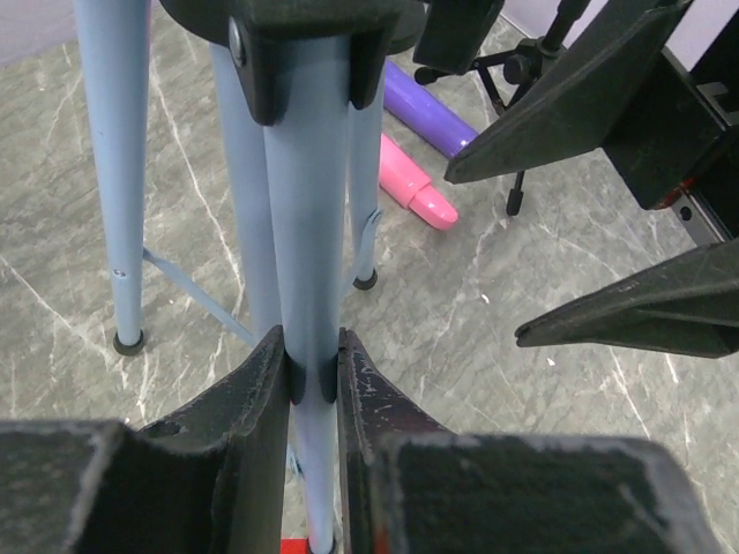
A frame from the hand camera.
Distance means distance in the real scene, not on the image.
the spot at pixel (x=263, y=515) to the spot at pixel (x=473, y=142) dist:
17.3cm
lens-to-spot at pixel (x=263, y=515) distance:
7.9cm
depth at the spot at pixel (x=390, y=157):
40.5cm
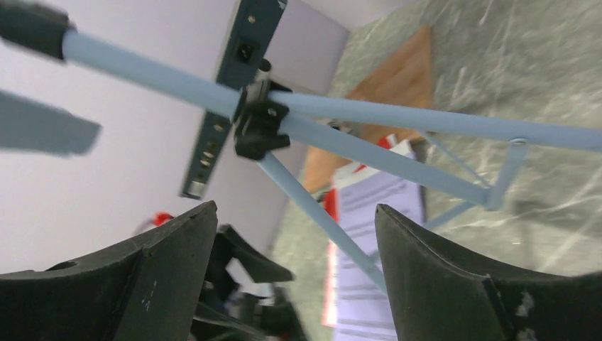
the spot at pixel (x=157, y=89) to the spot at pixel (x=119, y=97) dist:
68.8cm
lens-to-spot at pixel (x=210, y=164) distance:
51.9cm
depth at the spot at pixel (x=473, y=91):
41.3cm
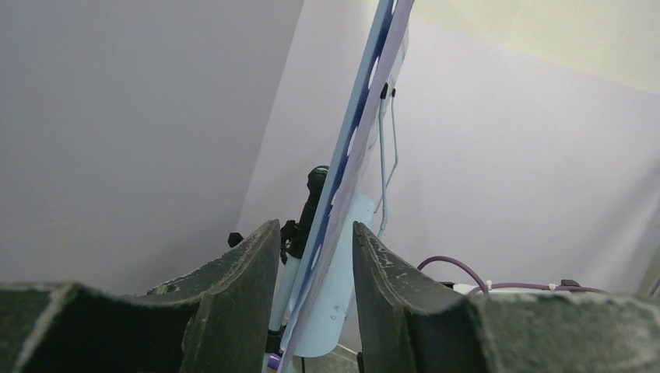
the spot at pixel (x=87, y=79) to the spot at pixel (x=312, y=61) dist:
56.2cm
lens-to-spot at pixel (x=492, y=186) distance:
82.5cm
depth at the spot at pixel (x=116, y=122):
54.0cm
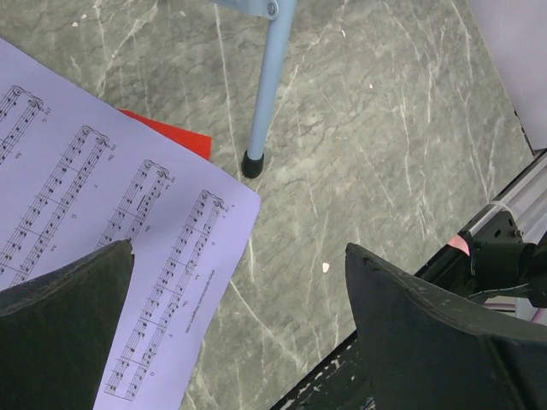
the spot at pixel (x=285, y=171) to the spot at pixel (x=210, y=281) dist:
13.0cm
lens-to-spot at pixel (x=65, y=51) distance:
27.8cm
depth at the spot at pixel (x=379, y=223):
41.3cm
